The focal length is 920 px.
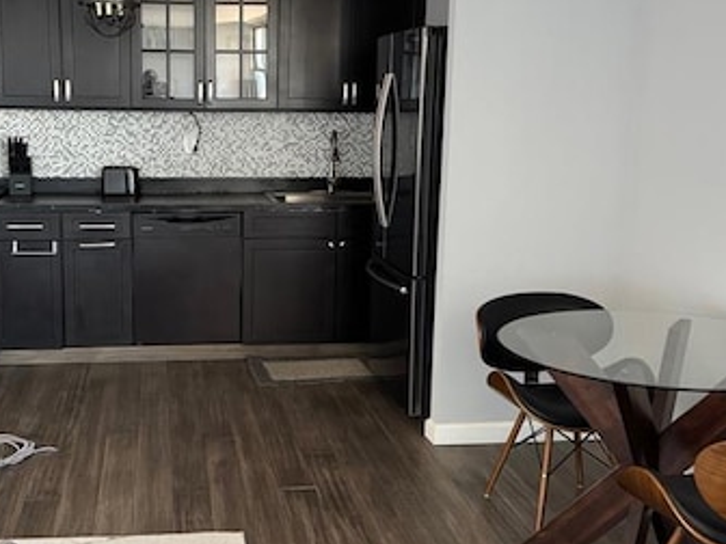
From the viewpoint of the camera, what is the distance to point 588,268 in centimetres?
414

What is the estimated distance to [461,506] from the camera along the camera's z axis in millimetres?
3519

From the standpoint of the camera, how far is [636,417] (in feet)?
9.27

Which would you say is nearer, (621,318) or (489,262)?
(621,318)

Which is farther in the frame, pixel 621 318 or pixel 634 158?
pixel 634 158

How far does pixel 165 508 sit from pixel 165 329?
194 cm

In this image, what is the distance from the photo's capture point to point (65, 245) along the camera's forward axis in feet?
16.2

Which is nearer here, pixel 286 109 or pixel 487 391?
pixel 487 391

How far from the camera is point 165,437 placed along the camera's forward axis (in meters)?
4.03

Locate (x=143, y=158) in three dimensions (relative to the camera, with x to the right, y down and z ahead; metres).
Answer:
(-1.35, -0.70, 5.57)

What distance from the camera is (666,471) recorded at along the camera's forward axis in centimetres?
289

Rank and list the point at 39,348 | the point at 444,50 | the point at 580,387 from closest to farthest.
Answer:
the point at 580,387 → the point at 444,50 → the point at 39,348

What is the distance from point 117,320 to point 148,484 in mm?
1730

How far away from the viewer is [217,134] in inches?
222

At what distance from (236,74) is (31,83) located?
1.18 m

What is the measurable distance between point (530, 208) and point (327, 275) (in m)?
1.59

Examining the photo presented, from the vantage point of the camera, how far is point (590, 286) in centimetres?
416

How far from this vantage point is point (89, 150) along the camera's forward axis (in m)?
5.48

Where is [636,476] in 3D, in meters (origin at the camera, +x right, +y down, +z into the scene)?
(0.71, 0.53, 2.55)

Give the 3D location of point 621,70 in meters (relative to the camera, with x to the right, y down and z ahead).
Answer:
(1.06, -0.85, 4.00)

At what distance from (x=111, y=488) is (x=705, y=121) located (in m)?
2.62

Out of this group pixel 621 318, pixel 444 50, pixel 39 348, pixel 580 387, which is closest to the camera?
pixel 580 387

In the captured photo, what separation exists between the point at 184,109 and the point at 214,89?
212 millimetres
